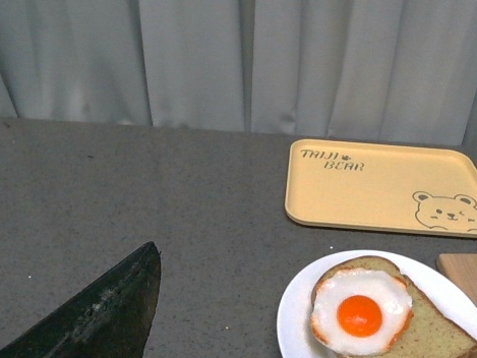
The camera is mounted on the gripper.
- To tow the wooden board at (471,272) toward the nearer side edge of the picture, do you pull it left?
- no
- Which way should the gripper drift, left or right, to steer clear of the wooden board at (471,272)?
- left
